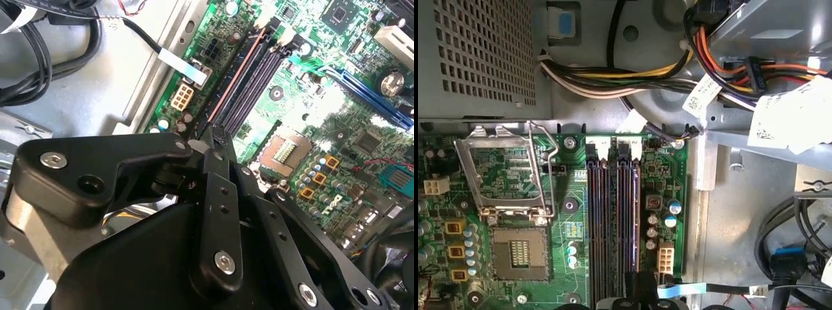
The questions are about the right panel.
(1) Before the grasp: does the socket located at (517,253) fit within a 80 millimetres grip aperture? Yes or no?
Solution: Yes
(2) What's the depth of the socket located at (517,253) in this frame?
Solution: 224 millimetres
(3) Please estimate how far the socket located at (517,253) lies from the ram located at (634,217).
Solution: 91 millimetres
